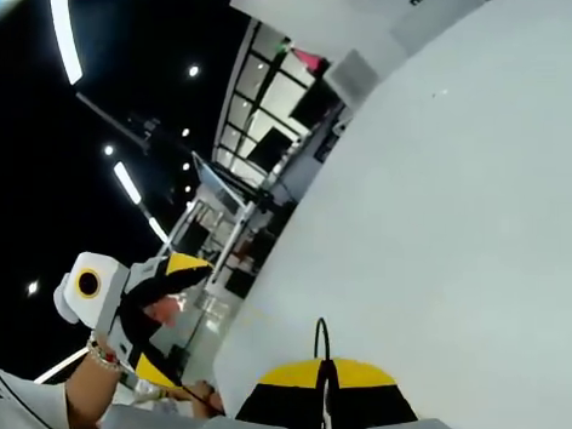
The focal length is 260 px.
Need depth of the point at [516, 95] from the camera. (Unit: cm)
roughly 15.7 cm

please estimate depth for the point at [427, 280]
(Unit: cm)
roughly 15.7 cm

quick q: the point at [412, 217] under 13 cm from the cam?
no

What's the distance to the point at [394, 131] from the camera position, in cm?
roughly 41.8 cm

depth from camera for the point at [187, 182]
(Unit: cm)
roughly 540.2 cm

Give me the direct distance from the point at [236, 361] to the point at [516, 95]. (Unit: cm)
roughly 56.3 cm

